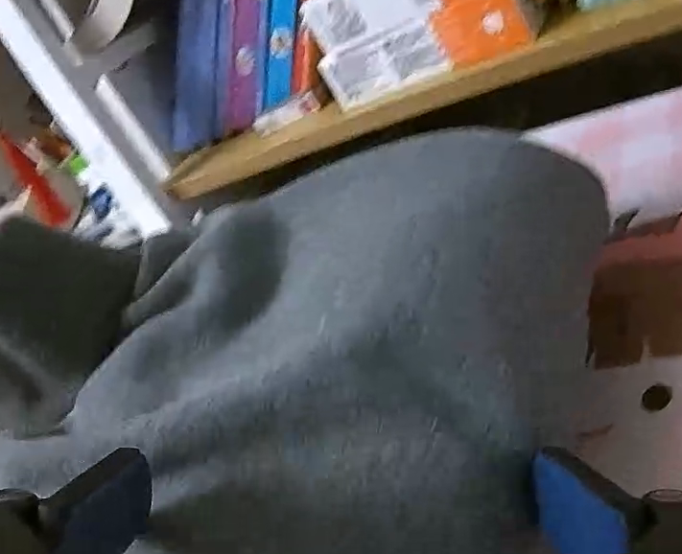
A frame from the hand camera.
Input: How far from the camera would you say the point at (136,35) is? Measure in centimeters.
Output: 58.8 cm
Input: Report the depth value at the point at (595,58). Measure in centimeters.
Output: 39.9 cm
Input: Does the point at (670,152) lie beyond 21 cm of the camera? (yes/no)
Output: yes
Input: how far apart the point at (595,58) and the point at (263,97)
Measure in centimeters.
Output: 27.5 cm
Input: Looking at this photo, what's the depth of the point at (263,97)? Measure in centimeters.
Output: 56.9 cm
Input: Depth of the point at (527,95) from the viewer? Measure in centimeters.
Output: 43.3 cm
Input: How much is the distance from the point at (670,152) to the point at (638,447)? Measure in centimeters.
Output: 16.6 cm
